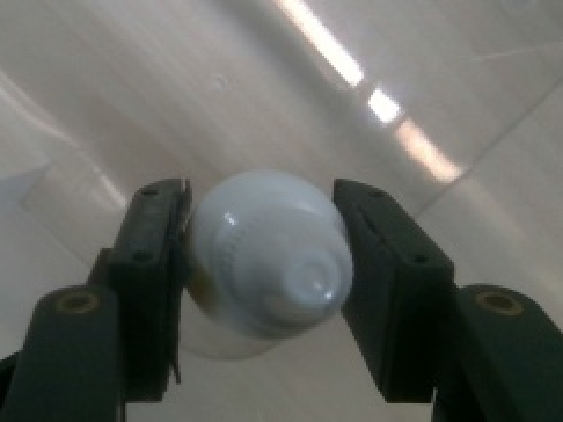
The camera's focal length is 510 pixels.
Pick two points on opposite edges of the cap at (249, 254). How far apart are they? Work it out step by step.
Actual span ≈ 2.8 cm
Endpoints: (187, 252), (349, 259)
Span in pixels = √((349 − 187)² + (259 − 252)²) = 162 px
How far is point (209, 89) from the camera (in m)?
0.153
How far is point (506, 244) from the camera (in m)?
0.163
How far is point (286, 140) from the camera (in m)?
0.156
